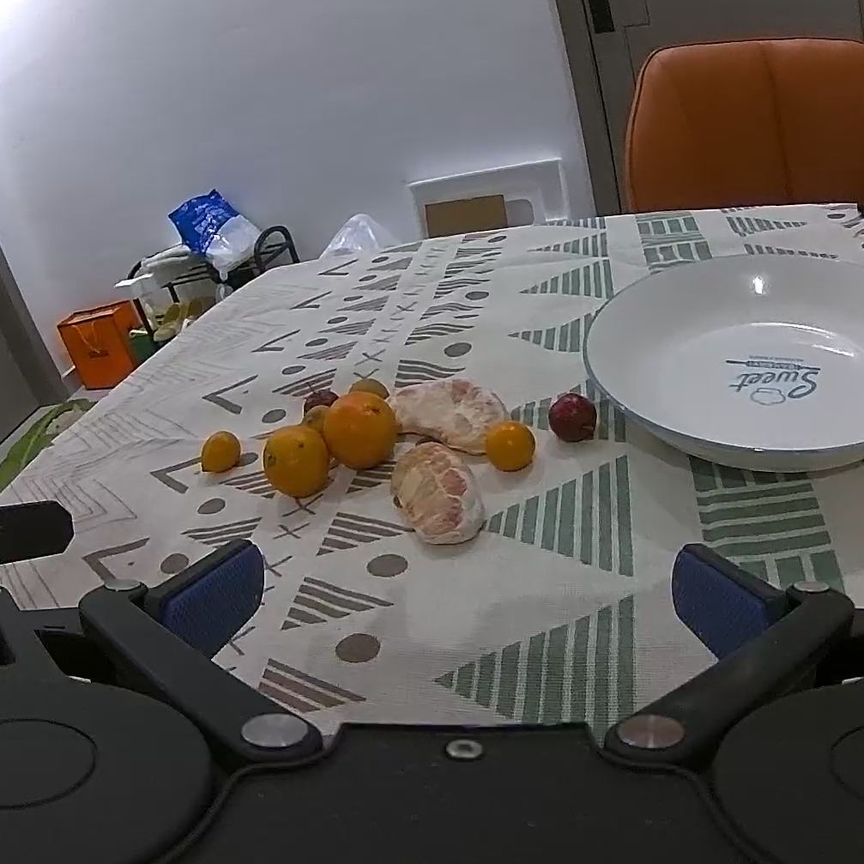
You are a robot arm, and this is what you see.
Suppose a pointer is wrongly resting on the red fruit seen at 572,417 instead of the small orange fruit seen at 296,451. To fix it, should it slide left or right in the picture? left
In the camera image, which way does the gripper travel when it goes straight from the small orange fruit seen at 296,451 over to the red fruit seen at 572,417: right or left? right
